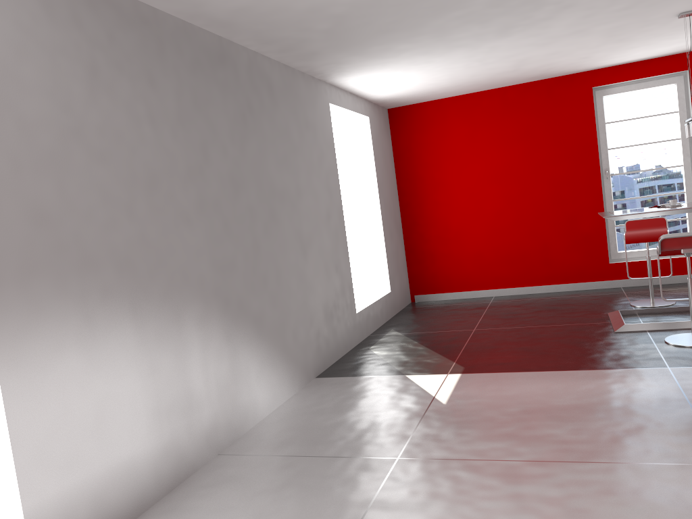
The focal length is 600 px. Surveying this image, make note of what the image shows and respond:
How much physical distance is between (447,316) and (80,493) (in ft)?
15.9

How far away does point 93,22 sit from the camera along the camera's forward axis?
2910 mm

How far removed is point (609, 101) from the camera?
7132mm

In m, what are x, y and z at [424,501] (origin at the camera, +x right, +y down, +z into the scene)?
(0.35, 1.08, 2.67)

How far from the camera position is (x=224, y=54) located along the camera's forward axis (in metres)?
4.06

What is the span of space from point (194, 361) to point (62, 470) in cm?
103

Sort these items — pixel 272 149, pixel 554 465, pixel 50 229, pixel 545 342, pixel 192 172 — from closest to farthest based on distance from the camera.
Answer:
pixel 50 229 < pixel 554 465 < pixel 192 172 < pixel 272 149 < pixel 545 342

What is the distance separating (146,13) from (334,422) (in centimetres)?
266

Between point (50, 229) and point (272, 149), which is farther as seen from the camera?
point (272, 149)

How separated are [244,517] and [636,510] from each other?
5.47 feet

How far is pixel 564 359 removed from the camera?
179 inches

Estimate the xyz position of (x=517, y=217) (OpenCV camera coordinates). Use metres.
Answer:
(2.15, -0.53, 7.52)

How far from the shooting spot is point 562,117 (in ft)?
23.7

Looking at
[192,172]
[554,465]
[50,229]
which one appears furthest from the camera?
[192,172]

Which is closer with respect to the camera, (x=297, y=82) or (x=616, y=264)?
(x=297, y=82)

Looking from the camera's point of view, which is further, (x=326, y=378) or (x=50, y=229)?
(x=326, y=378)

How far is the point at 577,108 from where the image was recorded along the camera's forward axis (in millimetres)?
7148

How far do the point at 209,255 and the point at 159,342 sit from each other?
71 centimetres

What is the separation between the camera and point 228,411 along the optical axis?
3694 millimetres

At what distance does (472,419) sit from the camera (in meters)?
3.56

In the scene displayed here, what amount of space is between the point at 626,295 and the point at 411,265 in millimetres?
2646

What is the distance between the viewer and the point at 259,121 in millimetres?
4455

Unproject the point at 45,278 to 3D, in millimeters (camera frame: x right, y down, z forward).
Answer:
(-1253, 78, 2500)
